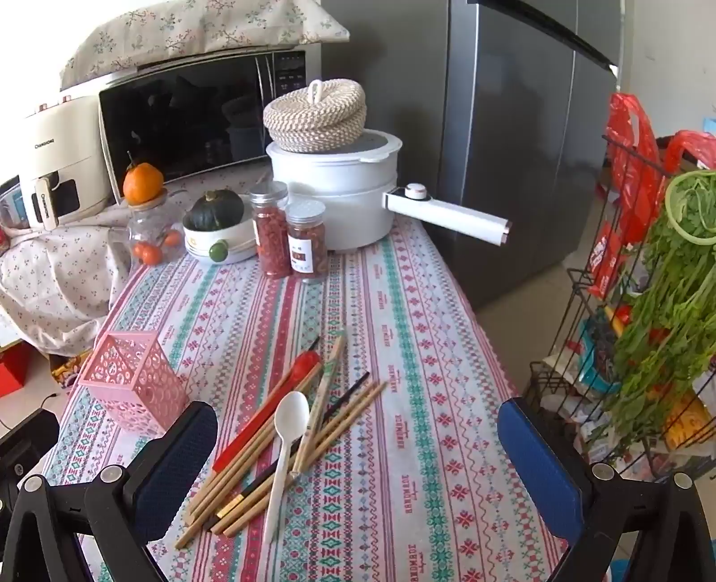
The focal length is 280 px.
I want the one farther from the camera, the point at (300,326) or the point at (587,250).
A. the point at (300,326)
B. the point at (587,250)
B
Is distance camera to the point at (142,443) smaller than 20 centimeters?
A. No
B. Yes
A
Say the depth of the point at (226,456).
A. 16 centimeters
B. 28 centimeters
C. 9 centimeters
B
What's the distance to the point at (189,346) from the camera position?
A. 5 centimeters
B. 20 centimeters
C. 10 centimeters
D. 41 centimeters
D
what depth is the point at (456,433) at
A. 21 centimeters
B. 32 centimeters
C. 47 centimeters
B
Range to the point at (351,267)?
A. 32 centimeters
B. 55 centimeters
B
